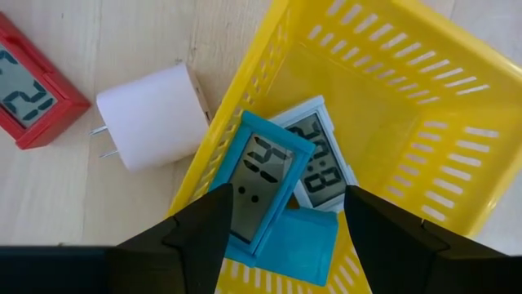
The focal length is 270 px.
Q1. Which sideways direction, left or right, would bring the gripper nearer to the white charger as the camera sees it?
A1. Left.

Q2. With zero at the image's left edge, would a horizontal ruler reading at the pale clock @ (x=318, y=167) exceed one at the white charger?
A2. Yes.

Q3. From the viewpoint of someone looking back toward the camera, is the blue clock @ (x=261, y=184) right of the red clock @ (x=28, y=90)?
A3. No.

Q4. Dragging a cursor across the photo from the left edge to the right edge, which would it pass first, the red clock @ (x=28, y=90) or the blue clock @ (x=261, y=184)?
A4. The red clock.

